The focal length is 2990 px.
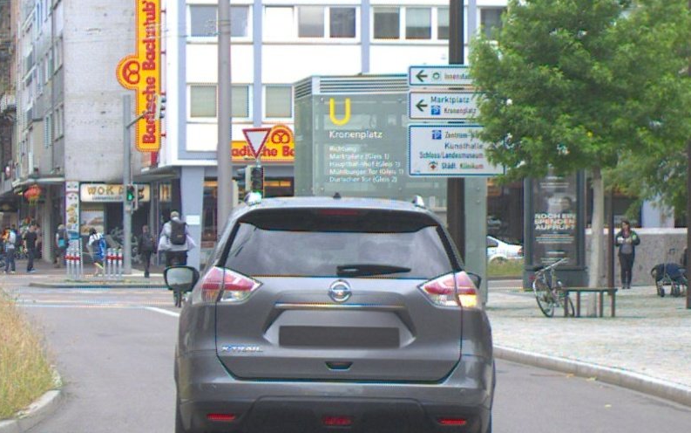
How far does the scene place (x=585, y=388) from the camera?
28684 millimetres

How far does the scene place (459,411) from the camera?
52.3 feet

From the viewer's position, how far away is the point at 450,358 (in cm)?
1599

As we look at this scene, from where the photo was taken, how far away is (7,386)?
2197 cm

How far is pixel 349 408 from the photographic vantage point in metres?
15.9

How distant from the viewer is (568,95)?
165 feet

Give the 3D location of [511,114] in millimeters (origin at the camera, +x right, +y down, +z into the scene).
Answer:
(2820, -1704, 50733)

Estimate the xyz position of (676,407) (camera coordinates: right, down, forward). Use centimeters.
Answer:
(287, 164, 2599)

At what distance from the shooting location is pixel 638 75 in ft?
163

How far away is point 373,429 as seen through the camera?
16.0 meters

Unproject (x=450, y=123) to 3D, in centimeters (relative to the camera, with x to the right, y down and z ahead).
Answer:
(189, -167, 5420)

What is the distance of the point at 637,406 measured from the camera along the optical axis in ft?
85.2
